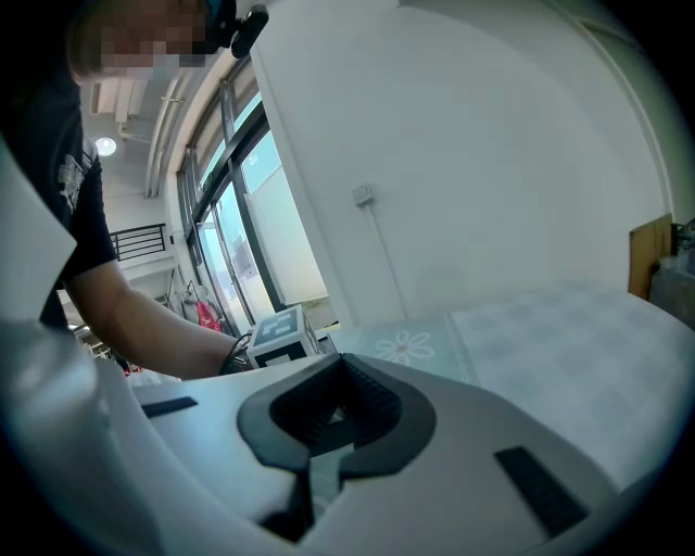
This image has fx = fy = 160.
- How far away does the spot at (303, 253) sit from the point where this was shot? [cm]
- Around 138cm.
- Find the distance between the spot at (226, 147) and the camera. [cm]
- Around 137cm.
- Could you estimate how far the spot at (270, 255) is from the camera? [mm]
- Around 1587mm.
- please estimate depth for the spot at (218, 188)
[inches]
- Around 67in.
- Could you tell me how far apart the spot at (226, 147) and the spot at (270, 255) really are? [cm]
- Around 147cm.
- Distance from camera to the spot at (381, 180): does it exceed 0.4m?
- Yes.
